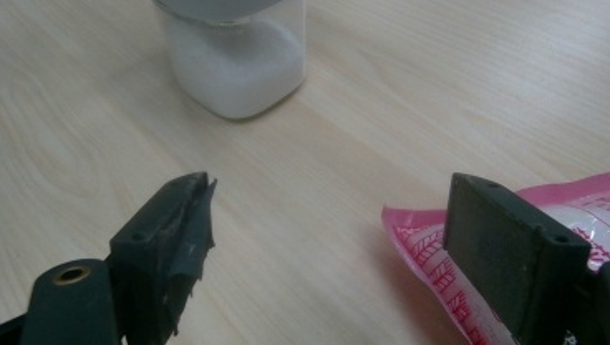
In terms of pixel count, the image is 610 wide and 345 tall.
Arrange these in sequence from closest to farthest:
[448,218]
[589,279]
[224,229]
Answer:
[589,279]
[448,218]
[224,229]

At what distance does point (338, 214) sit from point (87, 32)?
0.250 meters

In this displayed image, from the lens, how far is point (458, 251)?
3.70 inches

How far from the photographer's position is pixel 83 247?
169mm

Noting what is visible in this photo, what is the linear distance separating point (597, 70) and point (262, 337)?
0.921 feet

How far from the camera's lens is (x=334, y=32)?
27.8cm

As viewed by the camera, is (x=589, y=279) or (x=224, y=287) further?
(x=224, y=287)

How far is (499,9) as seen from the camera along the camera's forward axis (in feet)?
0.987

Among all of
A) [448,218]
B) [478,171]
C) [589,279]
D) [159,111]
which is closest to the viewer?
[589,279]

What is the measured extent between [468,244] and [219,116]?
0.171 m

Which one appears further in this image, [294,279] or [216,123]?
[216,123]

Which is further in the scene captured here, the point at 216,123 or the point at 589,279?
the point at 216,123

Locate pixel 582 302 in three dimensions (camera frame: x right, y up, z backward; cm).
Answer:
(4.9, -2.3, -6.5)

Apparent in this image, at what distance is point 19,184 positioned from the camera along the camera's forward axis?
190 millimetres

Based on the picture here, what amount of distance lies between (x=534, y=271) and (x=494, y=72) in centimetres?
22.1

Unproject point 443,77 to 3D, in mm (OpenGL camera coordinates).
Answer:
(94, 65, -248)

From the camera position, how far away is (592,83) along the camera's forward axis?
0.245 metres

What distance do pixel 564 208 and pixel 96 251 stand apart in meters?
0.199

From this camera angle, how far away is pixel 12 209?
0.593ft

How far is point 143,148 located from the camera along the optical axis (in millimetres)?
206

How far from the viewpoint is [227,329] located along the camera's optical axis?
149mm

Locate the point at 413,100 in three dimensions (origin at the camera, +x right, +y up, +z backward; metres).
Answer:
(0.070, 0.046, -0.233)
